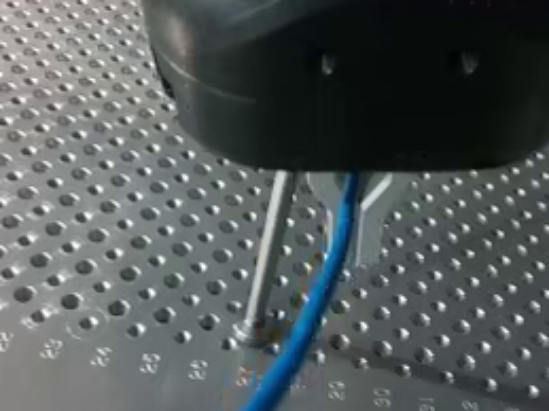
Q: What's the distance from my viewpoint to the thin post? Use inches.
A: 9.8 in
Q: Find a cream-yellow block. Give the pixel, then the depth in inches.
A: There isn't a cream-yellow block in this view.
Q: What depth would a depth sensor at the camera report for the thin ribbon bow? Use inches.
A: I can't spot any thin ribbon bow.
